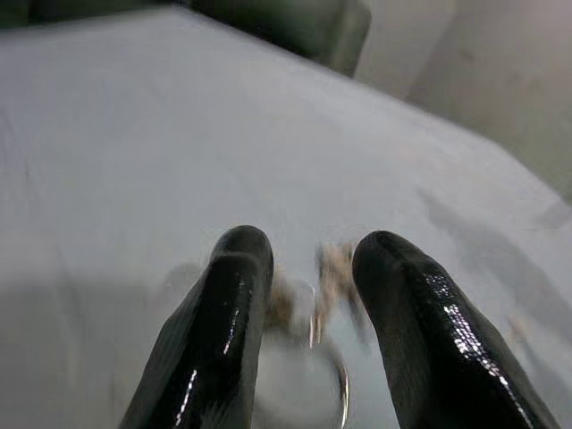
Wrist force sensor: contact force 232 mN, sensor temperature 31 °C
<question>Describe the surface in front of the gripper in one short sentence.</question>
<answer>It is a smooth, pale white or light grey surface, like a tabletop.</answer>
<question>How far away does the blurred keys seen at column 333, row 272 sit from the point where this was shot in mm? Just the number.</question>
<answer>187</answer>
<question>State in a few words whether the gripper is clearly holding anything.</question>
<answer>Nothing clearly held; its fingers are apart.</answer>
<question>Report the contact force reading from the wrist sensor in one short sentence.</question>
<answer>The contact force reading is 232 mN.</answer>
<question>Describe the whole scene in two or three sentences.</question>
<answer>Two glossy black gripper fingers reach in from the bottom of the photo over a pale surface. Between and just beyond them is a blurry cluster of brownish, metallic-looking pieces with a thin shiny ring, possibly a bunch of keys. Dark, out-of-focus shapes and a greyish area are visible beyond the surface's far edge.</answer>
